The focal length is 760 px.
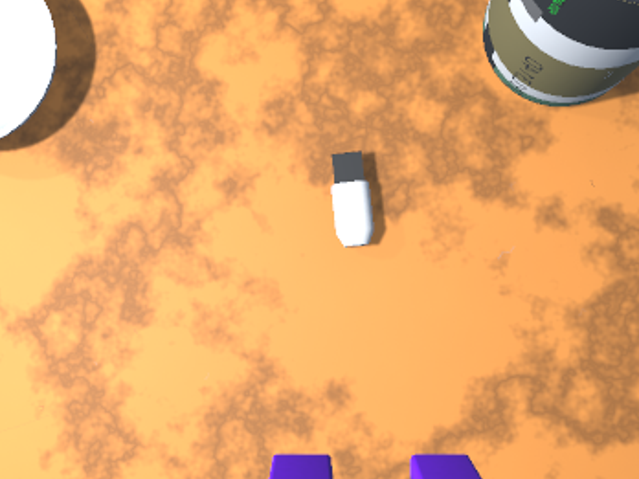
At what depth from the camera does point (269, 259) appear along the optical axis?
0.338 m

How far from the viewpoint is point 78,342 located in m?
0.341

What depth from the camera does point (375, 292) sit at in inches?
13.17

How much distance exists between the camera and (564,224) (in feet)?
1.089

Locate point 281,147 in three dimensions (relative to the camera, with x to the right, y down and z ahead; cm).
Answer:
(-1.7, -4.1, 34.2)

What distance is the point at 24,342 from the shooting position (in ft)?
1.123

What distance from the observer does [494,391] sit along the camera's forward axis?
0.328 metres

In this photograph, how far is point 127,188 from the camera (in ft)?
1.132

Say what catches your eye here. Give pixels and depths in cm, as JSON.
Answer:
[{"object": "plug", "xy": [351, 200], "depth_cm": 32.5}]

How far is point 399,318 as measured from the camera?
13.11 inches
